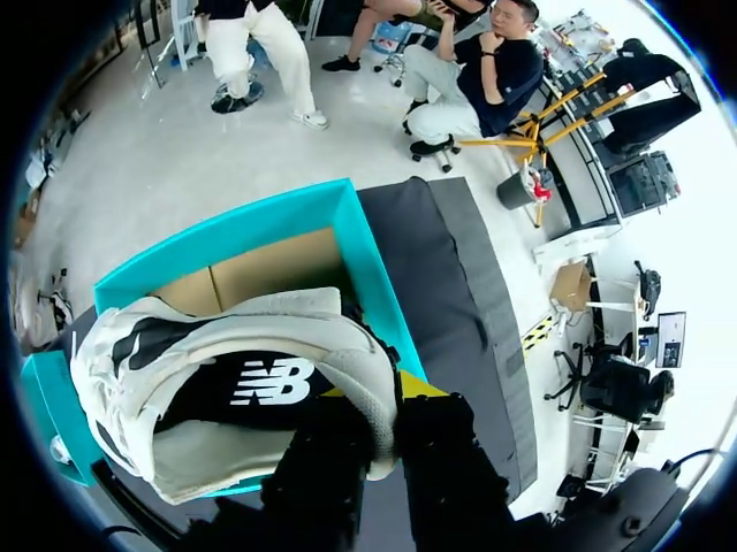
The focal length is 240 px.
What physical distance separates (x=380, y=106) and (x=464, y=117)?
78.8 cm

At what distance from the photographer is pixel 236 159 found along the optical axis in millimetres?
1035

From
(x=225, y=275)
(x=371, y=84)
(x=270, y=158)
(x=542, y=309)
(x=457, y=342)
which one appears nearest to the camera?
(x=225, y=275)

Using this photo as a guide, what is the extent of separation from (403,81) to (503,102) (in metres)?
0.63

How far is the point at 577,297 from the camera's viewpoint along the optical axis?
1.51m

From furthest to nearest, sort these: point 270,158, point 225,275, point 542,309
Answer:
point 542,309 → point 270,158 → point 225,275

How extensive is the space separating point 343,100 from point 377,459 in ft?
5.93

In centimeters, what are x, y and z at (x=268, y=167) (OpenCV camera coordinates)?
(-63.9, -63.0, 109.6)

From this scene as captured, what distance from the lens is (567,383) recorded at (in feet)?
5.55

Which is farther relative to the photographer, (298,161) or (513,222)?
(513,222)

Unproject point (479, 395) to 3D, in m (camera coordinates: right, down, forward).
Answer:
(0.195, 0.235, 0.441)

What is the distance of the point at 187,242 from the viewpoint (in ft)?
0.65

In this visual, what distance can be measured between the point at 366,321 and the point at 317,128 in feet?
4.36

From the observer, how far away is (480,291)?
46.7 cm

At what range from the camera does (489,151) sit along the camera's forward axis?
1.63 meters

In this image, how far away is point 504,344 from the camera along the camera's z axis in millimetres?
479

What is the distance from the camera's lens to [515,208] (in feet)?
5.24

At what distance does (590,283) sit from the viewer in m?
1.54

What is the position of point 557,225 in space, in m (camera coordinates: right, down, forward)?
(1.660, -0.554, 1.872)

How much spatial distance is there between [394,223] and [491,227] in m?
1.35

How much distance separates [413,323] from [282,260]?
23.9cm

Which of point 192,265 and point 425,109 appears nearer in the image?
point 192,265

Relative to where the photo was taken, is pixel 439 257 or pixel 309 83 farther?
pixel 309 83
